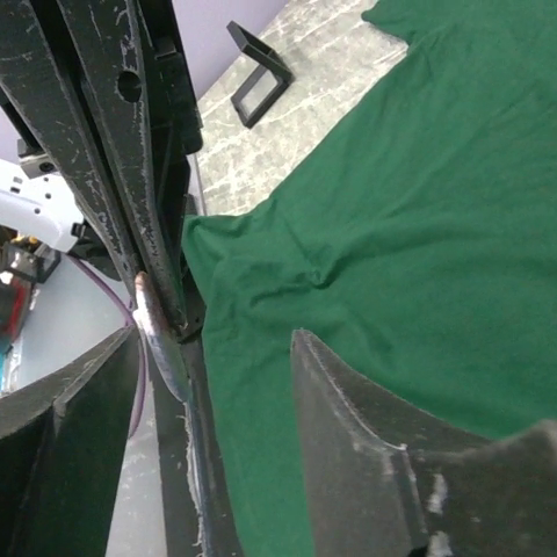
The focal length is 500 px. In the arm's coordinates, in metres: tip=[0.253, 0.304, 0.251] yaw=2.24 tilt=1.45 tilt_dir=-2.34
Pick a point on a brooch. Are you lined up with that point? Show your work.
Brooch: at (157, 331)
Going straight down, the gripper lands at: (512, 449)
Error right in the picture ≈ -0.015 m
Error up in the picture ≈ 0.005 m
Picture right, in the arm's axes = (cos(yaw), sin(yaw)) = (cos(2.24), sin(2.24)) = (-0.620, 0.784)
Picture up, in the arm's axes = (-sin(yaw), cos(yaw)) = (-0.784, -0.620)
Move = error right · picture right + error up · picture up = -0.015 · (-0.620, 0.784) + 0.005 · (-0.784, -0.620) = (0.005, -0.015) m
Goal = tip + move = (0.253, 0.304) + (0.005, -0.015) = (0.258, 0.289) m
Distance to move = √(0.005² + (-0.015)²) = 0.016 m
Lined up (within 0.02 m)? 0.016 < 0.02, so yes
